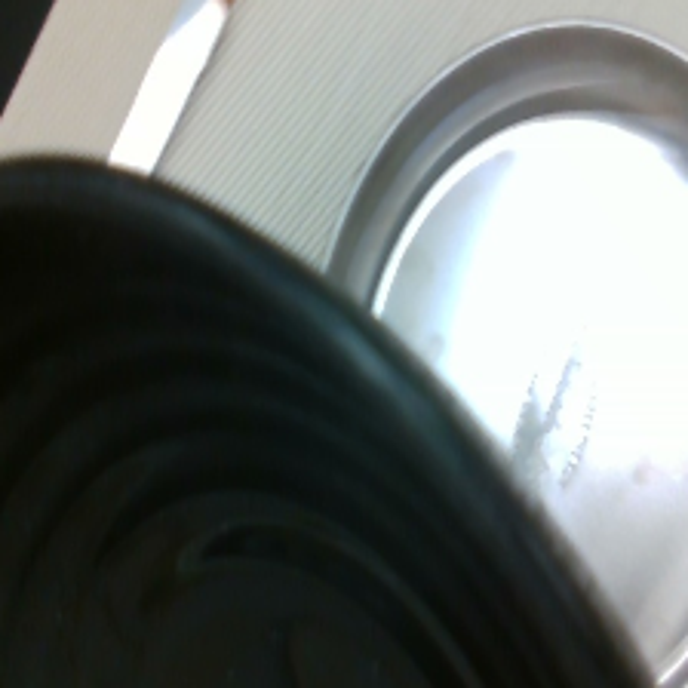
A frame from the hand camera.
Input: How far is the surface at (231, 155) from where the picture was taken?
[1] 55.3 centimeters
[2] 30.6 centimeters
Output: 2
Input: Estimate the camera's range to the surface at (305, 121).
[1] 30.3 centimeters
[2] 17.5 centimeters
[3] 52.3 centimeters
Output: 1
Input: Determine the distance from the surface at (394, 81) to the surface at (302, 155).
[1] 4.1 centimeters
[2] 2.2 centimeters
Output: 1
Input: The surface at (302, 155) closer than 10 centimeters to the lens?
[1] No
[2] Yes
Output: 1
